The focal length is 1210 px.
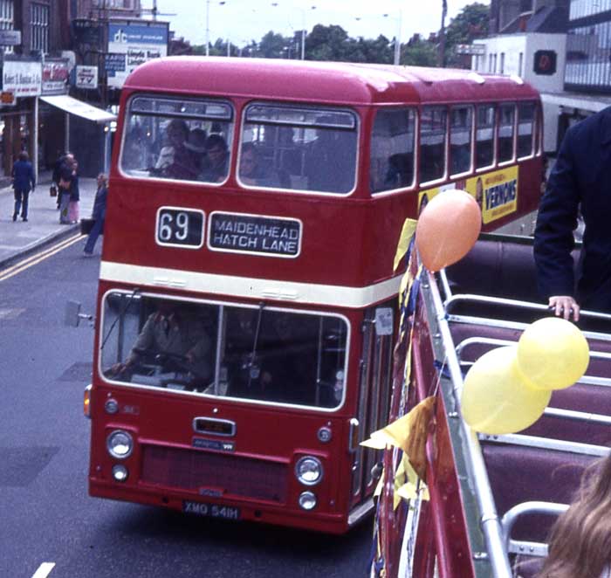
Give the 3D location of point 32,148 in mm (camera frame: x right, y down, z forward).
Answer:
(-10268, -5274, 45469)

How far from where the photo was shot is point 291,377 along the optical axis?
930 cm

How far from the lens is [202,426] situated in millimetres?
9414

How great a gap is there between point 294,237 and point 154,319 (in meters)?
1.29

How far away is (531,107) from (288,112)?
832 centimetres

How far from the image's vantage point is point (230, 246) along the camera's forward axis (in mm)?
9336

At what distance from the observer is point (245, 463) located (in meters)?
9.48

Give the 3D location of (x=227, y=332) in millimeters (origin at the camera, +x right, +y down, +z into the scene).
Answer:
(-601, 332, 9289)

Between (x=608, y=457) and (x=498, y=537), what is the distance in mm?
288

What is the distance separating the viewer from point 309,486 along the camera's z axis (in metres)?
9.29

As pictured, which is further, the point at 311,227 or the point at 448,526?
the point at 311,227

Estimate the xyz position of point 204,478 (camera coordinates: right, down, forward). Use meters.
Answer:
(-0.80, 1.49, 9.55)

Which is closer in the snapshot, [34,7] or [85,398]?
[85,398]

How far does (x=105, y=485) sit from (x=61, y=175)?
23579mm

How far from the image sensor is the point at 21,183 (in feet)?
107

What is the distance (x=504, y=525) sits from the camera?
2408 millimetres

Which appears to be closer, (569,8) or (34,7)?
(34,7)

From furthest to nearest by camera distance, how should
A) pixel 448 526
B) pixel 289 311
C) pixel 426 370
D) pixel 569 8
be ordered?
pixel 569 8 → pixel 289 311 → pixel 426 370 → pixel 448 526

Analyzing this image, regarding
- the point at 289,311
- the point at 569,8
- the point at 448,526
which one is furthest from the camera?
the point at 569,8

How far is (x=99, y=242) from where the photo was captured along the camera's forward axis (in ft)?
105

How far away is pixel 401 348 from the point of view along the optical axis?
26.5ft

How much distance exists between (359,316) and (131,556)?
2712 millimetres

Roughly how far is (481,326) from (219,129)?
4.86m
